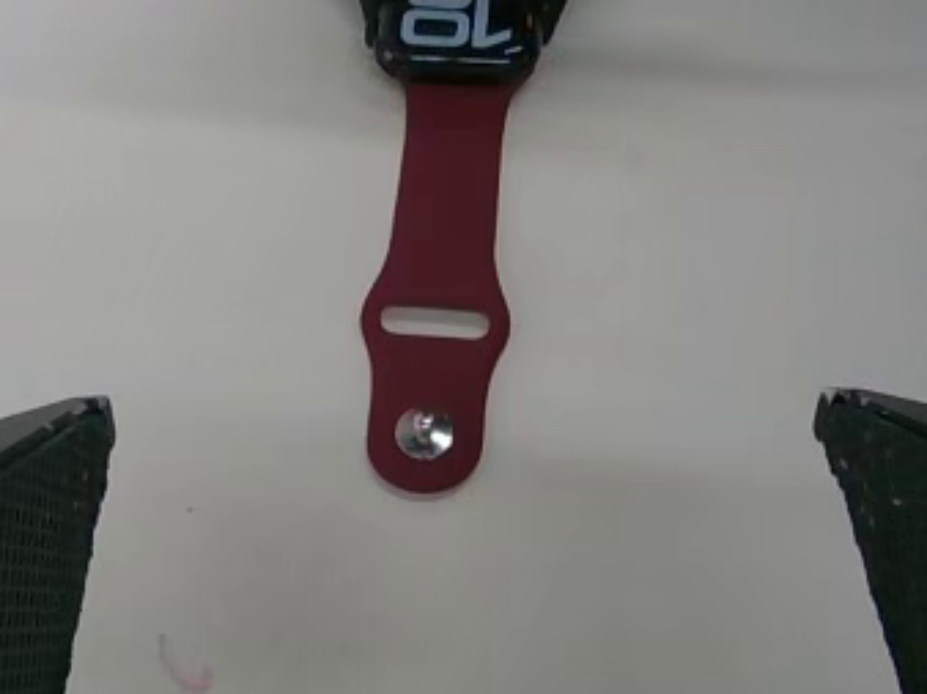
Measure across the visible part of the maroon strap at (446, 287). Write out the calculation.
Actual size ≈ 2.5 cm
Opposite edges: (378, 285), (501, 289)
Size in the image = sqrt((501 - 378)^2 + (289 - 285)^2) = 123 px
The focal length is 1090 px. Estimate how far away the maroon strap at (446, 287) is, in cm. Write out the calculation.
Distance from the camera = focal length * actual size / size in the image = 1090 * 2.5 / 123 = 22.2 cm
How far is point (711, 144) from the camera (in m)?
0.235
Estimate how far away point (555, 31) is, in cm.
25.5
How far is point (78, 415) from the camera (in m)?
0.097
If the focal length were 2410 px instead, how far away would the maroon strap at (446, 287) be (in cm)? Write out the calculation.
Distance from the camera = focal length * actual size / size in the image = 2410 * 2.5 / 123 = 49.0 cm
